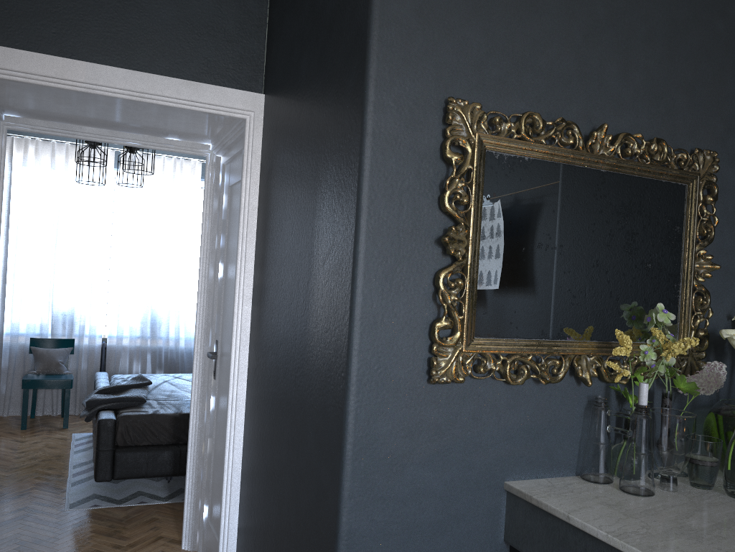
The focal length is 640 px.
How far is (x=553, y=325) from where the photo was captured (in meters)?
1.87

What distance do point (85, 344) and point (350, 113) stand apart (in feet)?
19.0

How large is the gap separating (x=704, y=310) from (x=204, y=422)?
100.0 inches

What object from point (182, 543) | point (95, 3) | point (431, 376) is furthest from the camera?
point (182, 543)

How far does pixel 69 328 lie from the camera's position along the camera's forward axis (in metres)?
6.49

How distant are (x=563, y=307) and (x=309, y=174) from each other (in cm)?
89

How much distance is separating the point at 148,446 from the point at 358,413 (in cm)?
307

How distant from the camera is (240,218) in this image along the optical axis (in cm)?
264

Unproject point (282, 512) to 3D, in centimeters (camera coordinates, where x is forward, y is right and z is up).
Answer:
(208, -28, -74)

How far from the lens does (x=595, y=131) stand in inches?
74.0

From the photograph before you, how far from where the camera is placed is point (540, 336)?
1849 millimetres

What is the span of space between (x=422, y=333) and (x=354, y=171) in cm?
47

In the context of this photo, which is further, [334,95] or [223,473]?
[223,473]

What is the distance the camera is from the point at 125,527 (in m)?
3.75

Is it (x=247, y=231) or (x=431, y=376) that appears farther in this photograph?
(x=247, y=231)

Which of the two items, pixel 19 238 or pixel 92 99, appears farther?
pixel 19 238

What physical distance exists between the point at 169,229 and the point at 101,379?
1950 millimetres

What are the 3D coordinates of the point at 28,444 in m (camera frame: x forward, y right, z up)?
(5.38, -2.87, -1.34)

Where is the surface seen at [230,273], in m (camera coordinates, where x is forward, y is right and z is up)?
(3.23, -0.70, 0.06)

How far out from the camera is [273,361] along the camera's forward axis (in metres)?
2.28

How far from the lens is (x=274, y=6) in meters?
2.58

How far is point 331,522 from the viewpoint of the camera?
1.69 meters

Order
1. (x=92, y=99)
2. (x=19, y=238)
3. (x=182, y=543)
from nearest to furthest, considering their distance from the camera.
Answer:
(x=92, y=99) → (x=182, y=543) → (x=19, y=238)
